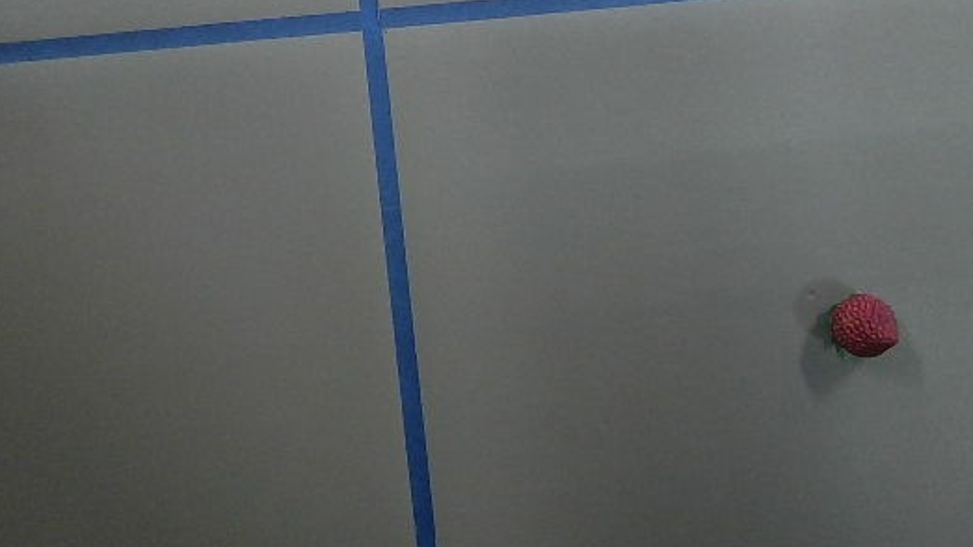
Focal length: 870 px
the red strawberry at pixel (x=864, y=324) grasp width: 2.9 centimetres
